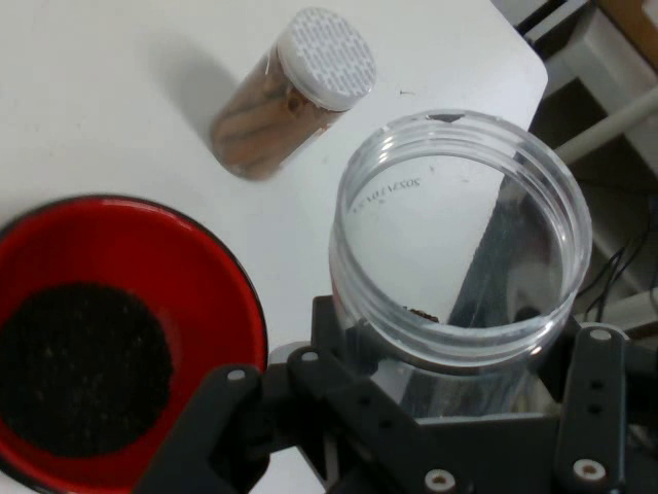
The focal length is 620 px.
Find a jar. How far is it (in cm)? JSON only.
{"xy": [316, 71], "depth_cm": 36.5}
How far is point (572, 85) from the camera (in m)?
1.260
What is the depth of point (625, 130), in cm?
115.6
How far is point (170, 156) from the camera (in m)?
0.427
